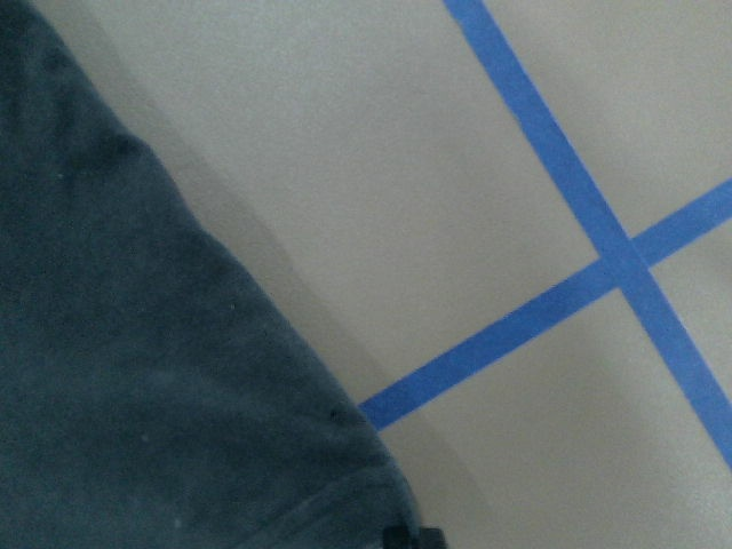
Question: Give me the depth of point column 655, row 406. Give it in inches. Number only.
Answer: 6.1

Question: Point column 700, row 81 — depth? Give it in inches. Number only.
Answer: 6.2

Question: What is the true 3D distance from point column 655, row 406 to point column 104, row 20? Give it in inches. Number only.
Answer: 8.0

